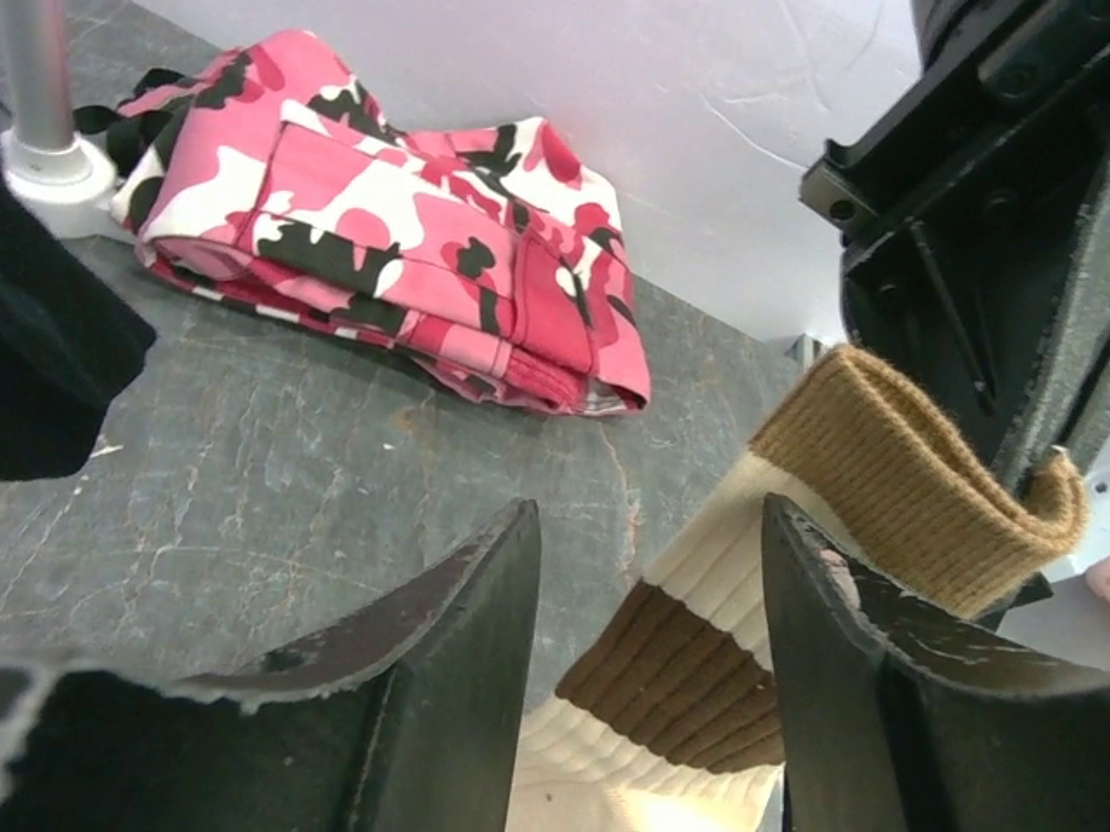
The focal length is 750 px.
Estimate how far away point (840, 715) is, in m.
0.08
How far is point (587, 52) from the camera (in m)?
0.57
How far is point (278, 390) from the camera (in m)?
0.40
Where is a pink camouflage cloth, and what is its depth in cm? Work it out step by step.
Location: (415, 241)
Edge pixels: (160, 131), (631, 305)
Span in pixels = √((631 − 160)² + (305 − 131)²) = 502 px
Real span ≈ 30.1 cm
Depth = focal length × real span / span in pixels = 750 × 30.1 / 502 = 45.0 cm
